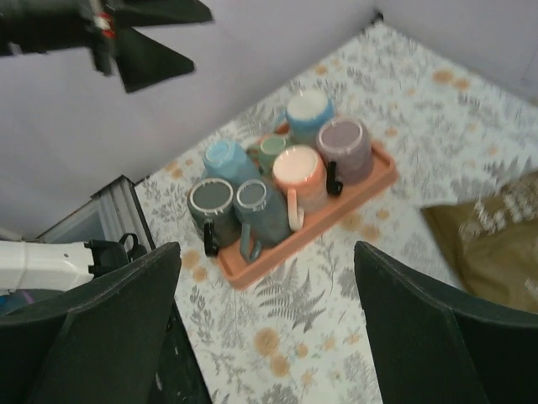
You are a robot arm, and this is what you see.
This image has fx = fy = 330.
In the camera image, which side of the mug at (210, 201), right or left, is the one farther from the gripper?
left
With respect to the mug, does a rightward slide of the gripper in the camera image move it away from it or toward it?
away from it
